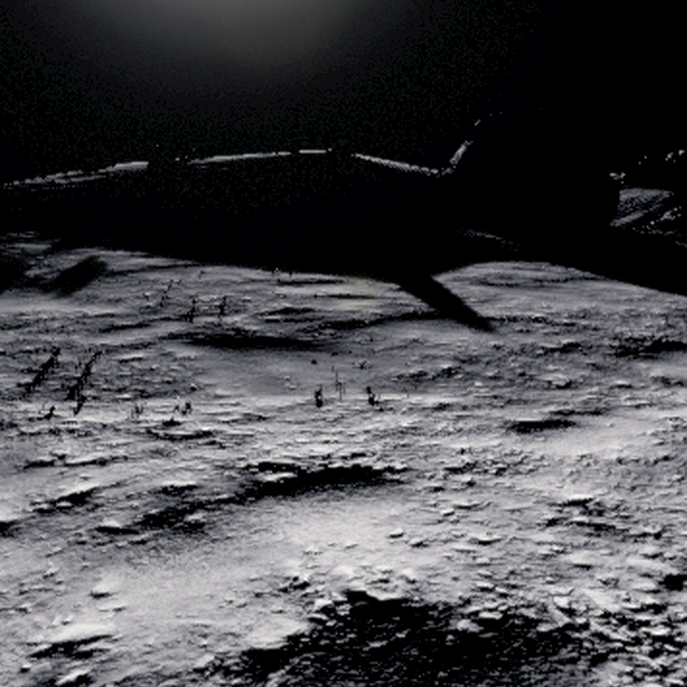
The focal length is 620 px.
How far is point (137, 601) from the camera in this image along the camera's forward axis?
1500 millimetres

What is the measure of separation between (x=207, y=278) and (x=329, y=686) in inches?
282

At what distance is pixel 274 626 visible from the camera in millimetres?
1323

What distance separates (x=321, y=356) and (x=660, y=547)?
3.42 metres

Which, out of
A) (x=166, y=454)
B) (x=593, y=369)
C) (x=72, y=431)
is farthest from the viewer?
(x=593, y=369)

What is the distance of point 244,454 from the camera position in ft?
8.56

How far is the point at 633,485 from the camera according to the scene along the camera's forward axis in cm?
210

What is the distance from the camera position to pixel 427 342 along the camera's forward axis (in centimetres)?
516

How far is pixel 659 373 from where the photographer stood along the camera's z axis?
435 cm

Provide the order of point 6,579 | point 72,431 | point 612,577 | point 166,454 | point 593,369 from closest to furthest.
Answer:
point 612,577 → point 6,579 → point 166,454 → point 72,431 → point 593,369

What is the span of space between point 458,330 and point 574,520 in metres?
3.78

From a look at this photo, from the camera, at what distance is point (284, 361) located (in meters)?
4.71

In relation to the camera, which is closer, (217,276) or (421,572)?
(421,572)

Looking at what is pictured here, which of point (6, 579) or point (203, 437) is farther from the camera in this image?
point (203, 437)

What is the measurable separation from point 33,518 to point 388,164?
19.6 meters

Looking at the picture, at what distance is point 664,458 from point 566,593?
133 centimetres

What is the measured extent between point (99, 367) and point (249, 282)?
3.22 meters

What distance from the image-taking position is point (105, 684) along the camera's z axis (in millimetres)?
1217

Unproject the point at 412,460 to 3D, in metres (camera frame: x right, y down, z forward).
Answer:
(0.28, 0.48, 2.45)

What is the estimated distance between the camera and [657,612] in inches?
51.1

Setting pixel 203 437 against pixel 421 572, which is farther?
pixel 203 437

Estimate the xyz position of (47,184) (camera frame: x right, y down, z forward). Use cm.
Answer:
(-793, -415, 1812)

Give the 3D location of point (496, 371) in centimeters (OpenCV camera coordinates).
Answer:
(113, 22, 444)
